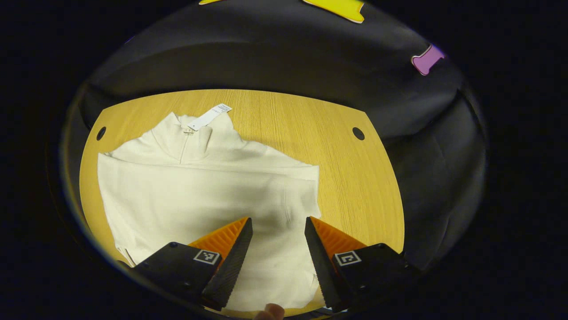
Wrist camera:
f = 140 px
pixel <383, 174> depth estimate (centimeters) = 36.3
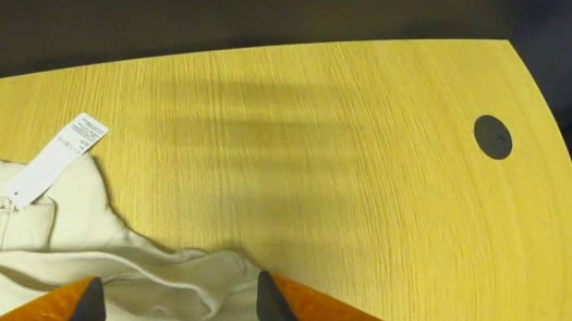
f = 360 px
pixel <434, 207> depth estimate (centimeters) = 29.9
